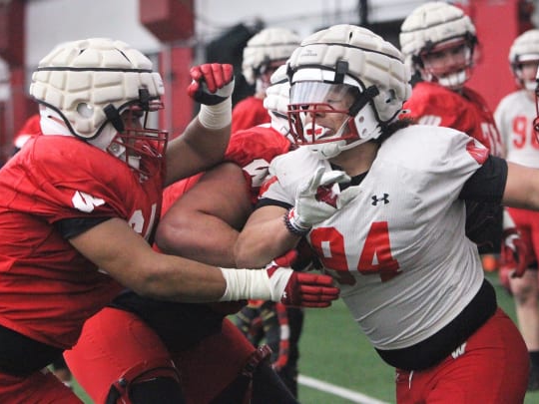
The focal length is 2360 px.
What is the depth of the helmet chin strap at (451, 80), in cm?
1189.1
